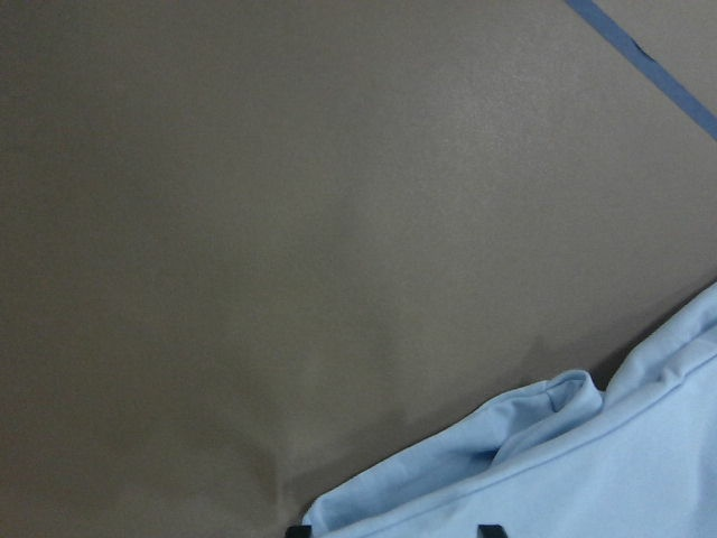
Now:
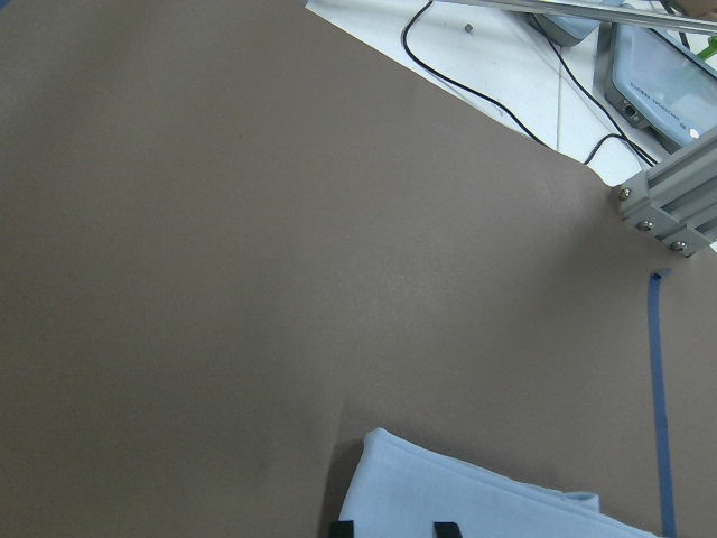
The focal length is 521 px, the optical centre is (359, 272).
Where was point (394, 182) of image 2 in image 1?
out of view
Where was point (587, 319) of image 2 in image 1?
out of view
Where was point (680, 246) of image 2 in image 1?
out of view
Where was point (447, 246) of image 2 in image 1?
out of view
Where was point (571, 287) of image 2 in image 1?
out of view
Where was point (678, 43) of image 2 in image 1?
out of view
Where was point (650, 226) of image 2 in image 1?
out of view
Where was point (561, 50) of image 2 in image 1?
out of view
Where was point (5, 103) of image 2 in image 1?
out of view
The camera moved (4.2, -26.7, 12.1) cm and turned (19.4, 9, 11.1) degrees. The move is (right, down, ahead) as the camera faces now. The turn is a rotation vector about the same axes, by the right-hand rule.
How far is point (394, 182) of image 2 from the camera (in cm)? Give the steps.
Match in image 1: out of view, so can't triangulate
Depth by eye ≈ 28.9 cm
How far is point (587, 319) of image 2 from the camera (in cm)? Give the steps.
Match in image 1: out of view, so can't triangulate
Depth by eye ≈ 31.0 cm
